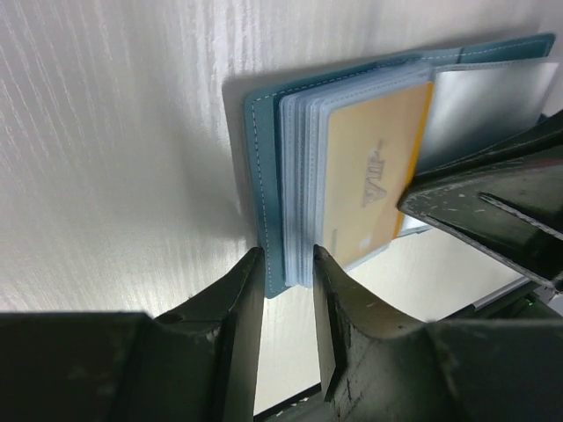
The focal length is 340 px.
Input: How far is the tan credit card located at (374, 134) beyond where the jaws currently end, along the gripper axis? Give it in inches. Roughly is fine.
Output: 1 inch.
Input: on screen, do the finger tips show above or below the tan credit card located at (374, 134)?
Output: The finger tips appear below the tan credit card located at (374, 134) in the frame.
